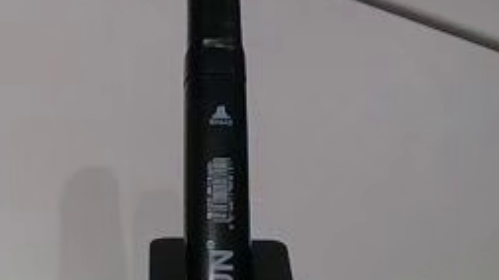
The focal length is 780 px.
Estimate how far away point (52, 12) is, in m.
0.276
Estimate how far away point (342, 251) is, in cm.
23.5
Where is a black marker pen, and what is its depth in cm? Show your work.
Location: (217, 215)
Opposite edges: (185, 176), (246, 176)
Span in the image = 246 − 185 = 61 px
Real span ≈ 1.3 cm
Depth = focal length × real span / span in the image = 780 × 1.3 / 61 = 16.6 cm
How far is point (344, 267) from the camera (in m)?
0.233
